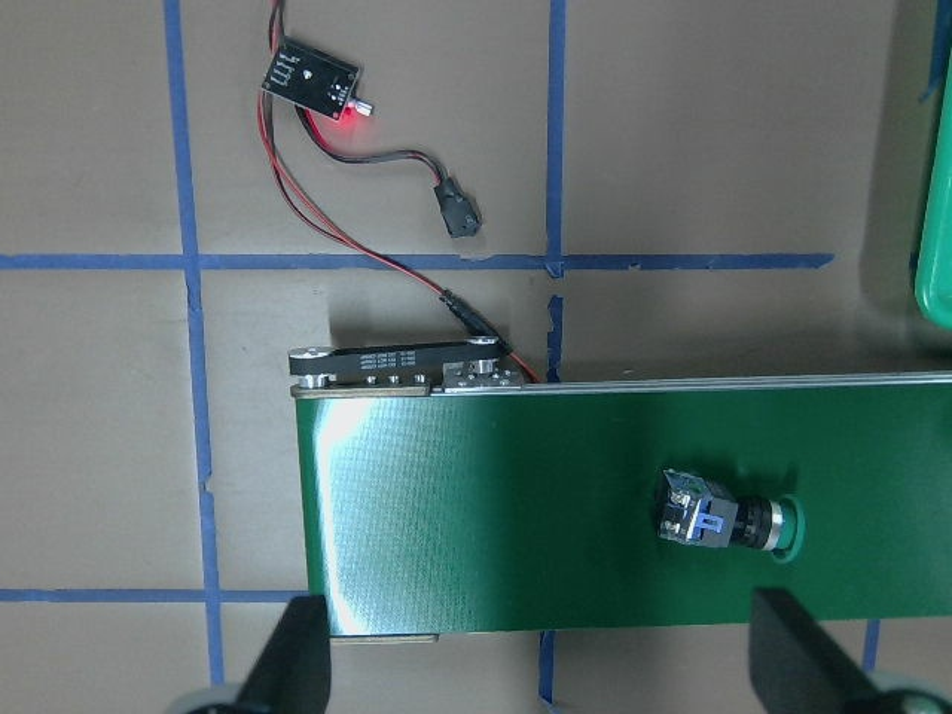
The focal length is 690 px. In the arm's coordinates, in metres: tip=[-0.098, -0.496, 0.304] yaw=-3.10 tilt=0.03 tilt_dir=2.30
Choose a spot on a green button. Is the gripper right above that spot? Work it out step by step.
Green button: pixel (725, 522)
Going straight down, the gripper lands at: (496, 403)
Offset right in the image ≈ 0.128 m
Offset up in the image ≈ -0.070 m
Image right, in the arm's axes = (cos(yaw), sin(yaw)) = (cos(-3.10), sin(-3.10)) = (-0.999, -0.042)
Image up, in the arm's axes = (-sin(yaw), cos(yaw)) = (0.042, -0.999)
Move = offset right × image right + offset up × image up = 0.128 × (-0.999, -0.042) + (-0.070) × (0.042, -0.999) = (-0.131, 0.065) m
New position = tip + move = (-0.098, -0.496) + (-0.131, 0.065) = (-0.229, -0.431) m
Distance to move = √((-0.131)² + 0.065²) = 0.146 m
Lined up (within 0.02 m)? 0.146 ≥ 0.02, so no
